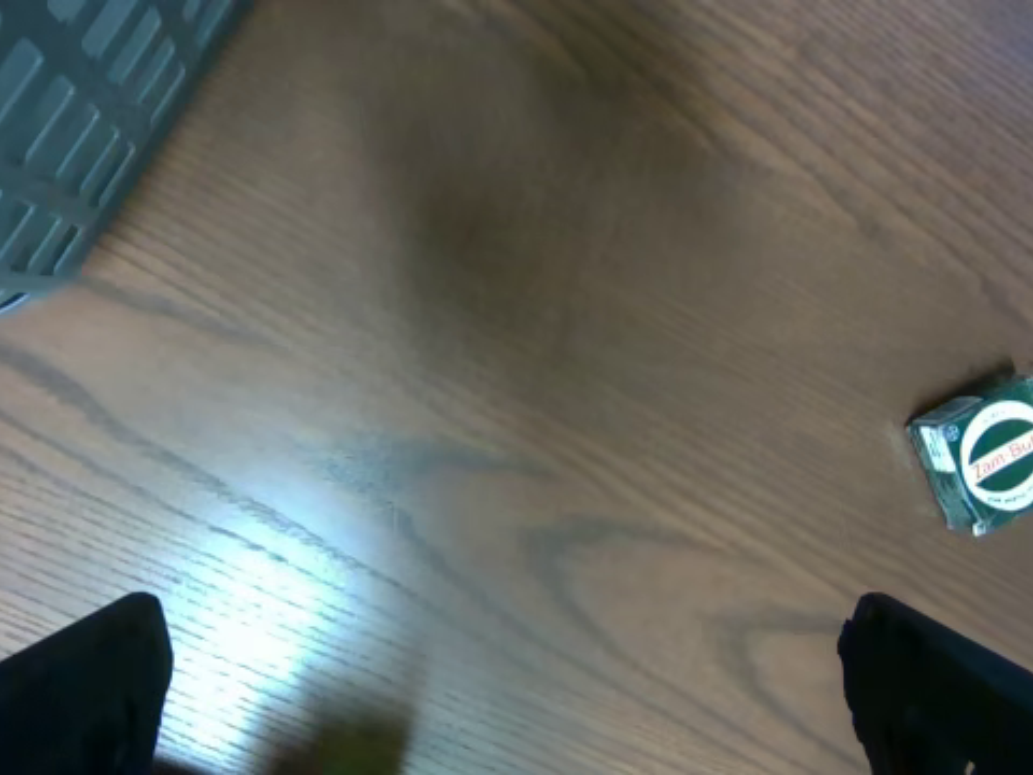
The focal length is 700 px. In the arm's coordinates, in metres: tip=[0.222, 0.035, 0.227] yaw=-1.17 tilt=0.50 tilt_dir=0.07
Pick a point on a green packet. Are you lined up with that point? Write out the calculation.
Green packet: at (995, 461)
Spot straight below the gripper: (408, 465)
Error right in the picture ≈ 0.294 m
Error up in the picture ≈ 0.002 m
Picture right, in the arm's axes = (cos(yaw), sin(yaw)) = (cos(-1.17), sin(-1.17)) = (0.390, -0.921)
Picture up, in the arm's axes = (-sin(yaw), cos(yaw)) = (0.921, 0.390)
Move = error right · picture right + error up · picture up = 0.294 · (0.390, -0.921) + 0.002 · (0.921, 0.390) = (0.117, -0.270) m
New position = tip + move = (0.222, 0.035) + (0.117, -0.270) = (0.339, -0.235) m
Length of the move = √(0.117² + (-0.270)²) = 0.294 m
Lined up (within 0.02 m)? 0.294 ≥ 0.02, so no
